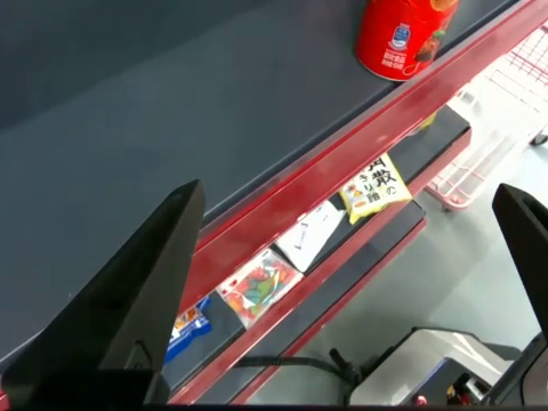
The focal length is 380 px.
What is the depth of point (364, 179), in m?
0.690
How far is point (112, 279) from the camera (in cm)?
8.6
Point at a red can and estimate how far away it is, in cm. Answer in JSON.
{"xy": [404, 26], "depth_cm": 25.7}
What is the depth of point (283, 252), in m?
0.642
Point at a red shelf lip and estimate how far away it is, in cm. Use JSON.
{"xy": [407, 240], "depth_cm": 112.2}
